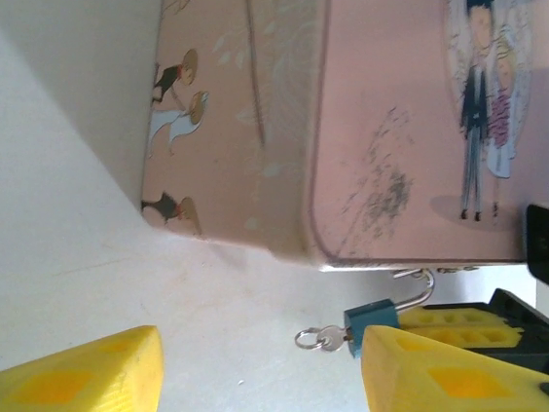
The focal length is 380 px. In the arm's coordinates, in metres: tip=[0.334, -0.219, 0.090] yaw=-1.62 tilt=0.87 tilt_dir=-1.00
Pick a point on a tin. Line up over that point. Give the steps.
Tin: pixel (381, 116)
Going straight down, the gripper lands at: (128, 296)
Error right in the picture ≈ 0.033 m
Error up in the picture ≈ 0.059 m
Picture right, in the arm's axes = (cos(yaw), sin(yaw)) = (cos(-1.62), sin(-1.62)) = (-0.049, -0.999)
Picture up, in the arm's axes = (-sin(yaw), cos(yaw)) = (0.999, -0.049)
Move = error right × picture right + error up × picture up = 0.033 × (-0.049, -0.999) + 0.059 × (0.999, -0.049) = (0.057, -0.036) m
Goal = tip + move = (0.334, -0.219) + (0.057, -0.036) = (0.391, -0.255) m
Distance to move = √(0.057² + (-0.036)²) = 0.067 m
Already lined up (within 0.02 m)? 0.067 ≥ 0.02, so no
